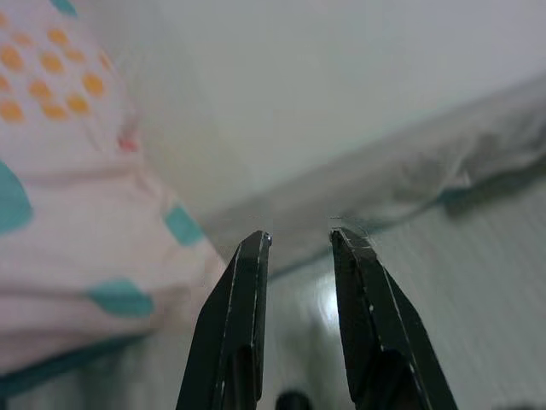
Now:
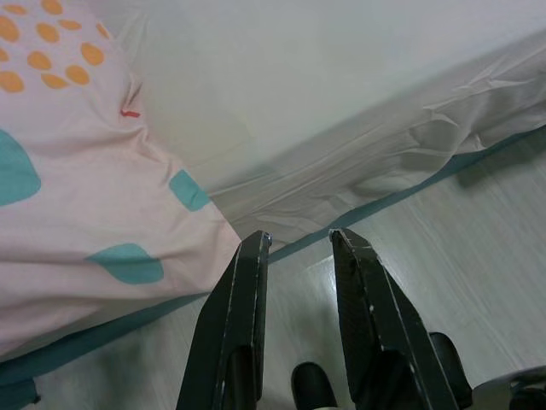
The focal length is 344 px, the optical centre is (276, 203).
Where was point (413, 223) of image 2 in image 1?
[401, 250]
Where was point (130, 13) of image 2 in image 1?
[132, 39]
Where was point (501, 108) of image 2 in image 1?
[489, 147]
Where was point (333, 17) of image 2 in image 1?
[331, 54]
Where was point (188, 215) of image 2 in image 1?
[180, 250]
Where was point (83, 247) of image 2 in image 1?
[73, 281]
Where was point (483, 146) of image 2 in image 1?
[471, 181]
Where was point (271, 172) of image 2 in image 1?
[265, 204]
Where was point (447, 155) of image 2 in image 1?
[437, 188]
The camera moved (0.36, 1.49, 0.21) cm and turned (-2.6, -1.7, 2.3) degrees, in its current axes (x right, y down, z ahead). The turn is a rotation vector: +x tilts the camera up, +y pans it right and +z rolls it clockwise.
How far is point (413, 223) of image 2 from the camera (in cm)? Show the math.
Same point in image 1: (401, 250)
Lens distortion: small
Without the rotation = (401, 250) rotated by (2.6, 1.7, -2.3) degrees = (414, 229)
Parallax in y = 229 - 223 = 6 px, too small to triangulate
Estimated depth: about 72.6 cm
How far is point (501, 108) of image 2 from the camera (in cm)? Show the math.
Same point in image 1: (489, 147)
Lens distortion: small
Without the rotation = (489, 147) rotated by (2.6, 1.7, -2.3) degrees = (503, 121)
Parallax in y = 121 - 108 = 13 px
Pixels from centre = 121 - 203 = -82 px
Depth = (focal length * move down - pixels from centre * move ahead) / parallax = (344 * 1.49 - (-82) * 0.21) / 13 = (512.56 - (-17.22)) / 13 = 529.78 / 13 = 40.8 cm
